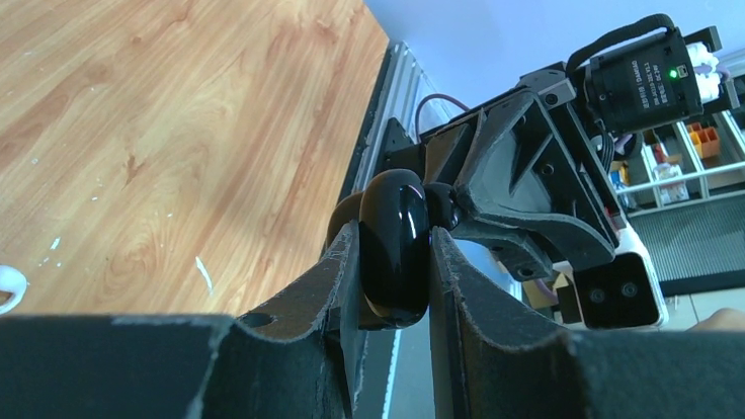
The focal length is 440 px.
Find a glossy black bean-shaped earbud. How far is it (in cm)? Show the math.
Pixel: (395, 214)
Endpoints: (394, 169), (394, 326)
Apparent span = 326 - 169 = 157 px
Physical span ~ 5.0 cm
Distance = focal length * physical span / apparent span = 440 * 5.0 / 157 = 14.0 cm
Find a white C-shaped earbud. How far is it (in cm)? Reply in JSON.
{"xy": [4, 277], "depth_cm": 23.8}
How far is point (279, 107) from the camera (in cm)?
48.7
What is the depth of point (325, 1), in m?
0.63
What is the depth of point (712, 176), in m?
3.78
